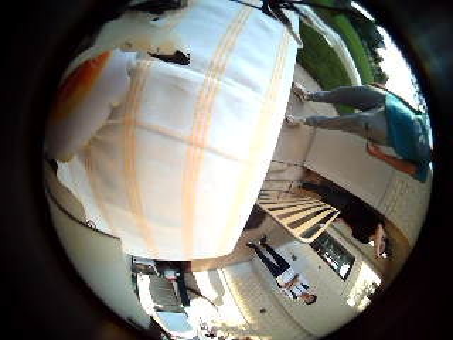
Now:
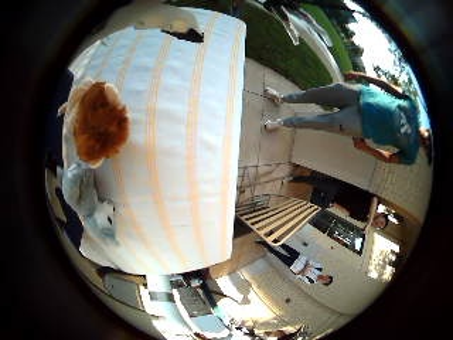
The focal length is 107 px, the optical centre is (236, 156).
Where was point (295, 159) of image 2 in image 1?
[308, 162]
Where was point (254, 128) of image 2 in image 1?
hidden
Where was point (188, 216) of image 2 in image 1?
[190, 116]
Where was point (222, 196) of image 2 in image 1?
[267, 106]
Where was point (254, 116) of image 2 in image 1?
hidden
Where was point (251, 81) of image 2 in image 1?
hidden
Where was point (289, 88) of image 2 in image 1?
[315, 89]
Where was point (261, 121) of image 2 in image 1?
hidden
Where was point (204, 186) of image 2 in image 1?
[245, 66]
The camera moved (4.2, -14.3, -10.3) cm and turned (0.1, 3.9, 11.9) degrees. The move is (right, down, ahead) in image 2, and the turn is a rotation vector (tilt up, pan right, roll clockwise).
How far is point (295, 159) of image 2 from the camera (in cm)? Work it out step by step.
Same point in image 1: (308, 162)
Lens distortion: too large to triangulate
Depth: about 148.3 cm
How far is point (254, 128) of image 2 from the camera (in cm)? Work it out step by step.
Same point in image 1: hidden, so can't triangulate
Depth: about 110.2 cm
